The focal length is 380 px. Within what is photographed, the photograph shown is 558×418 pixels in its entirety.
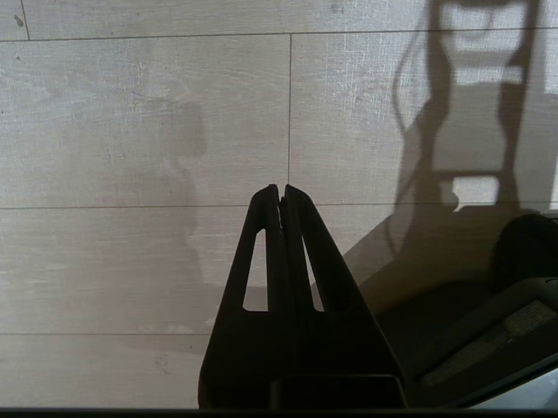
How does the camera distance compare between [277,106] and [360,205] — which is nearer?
[277,106]

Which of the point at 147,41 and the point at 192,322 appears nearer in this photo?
the point at 147,41

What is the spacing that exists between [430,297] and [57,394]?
578 mm

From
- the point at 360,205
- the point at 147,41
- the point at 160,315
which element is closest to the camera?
the point at 147,41

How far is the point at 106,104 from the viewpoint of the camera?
1.371 ft

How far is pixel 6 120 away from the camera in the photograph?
41.7cm

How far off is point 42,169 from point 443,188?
49.2 centimetres

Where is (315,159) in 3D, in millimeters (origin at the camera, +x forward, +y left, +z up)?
(455, -43, 60)

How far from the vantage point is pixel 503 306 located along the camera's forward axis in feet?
1.072

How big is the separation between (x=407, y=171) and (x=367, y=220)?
0.076 meters

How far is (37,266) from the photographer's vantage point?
485 millimetres

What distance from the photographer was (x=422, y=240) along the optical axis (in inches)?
19.70

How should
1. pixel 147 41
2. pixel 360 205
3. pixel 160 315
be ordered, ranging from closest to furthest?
pixel 147 41 → pixel 360 205 → pixel 160 315

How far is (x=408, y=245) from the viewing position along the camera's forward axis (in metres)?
0.502

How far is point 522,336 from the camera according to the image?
294 mm

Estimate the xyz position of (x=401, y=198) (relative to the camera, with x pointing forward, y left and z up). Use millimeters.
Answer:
(479, -150, 14)

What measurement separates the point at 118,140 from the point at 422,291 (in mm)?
439

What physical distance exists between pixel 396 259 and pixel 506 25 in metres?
0.288

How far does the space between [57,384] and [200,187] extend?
0.402 meters

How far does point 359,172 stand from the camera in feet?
1.521

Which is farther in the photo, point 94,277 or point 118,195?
point 94,277

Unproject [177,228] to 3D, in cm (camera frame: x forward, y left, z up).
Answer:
(47.6, 13.0, -2.4)

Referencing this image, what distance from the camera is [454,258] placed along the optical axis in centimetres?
51.1
